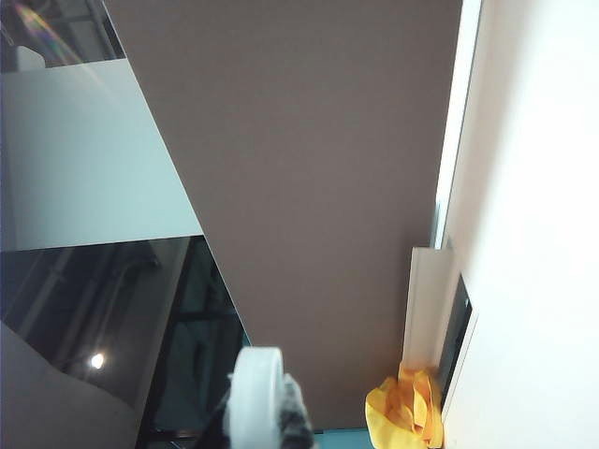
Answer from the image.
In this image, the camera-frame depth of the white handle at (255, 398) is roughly 8.4 cm.
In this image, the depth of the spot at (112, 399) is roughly 284.4 cm.
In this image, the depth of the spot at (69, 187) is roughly 220.7 cm.
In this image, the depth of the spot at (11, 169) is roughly 216.3 cm.
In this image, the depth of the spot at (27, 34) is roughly 265.9 cm.
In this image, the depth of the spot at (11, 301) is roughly 272.4 cm.
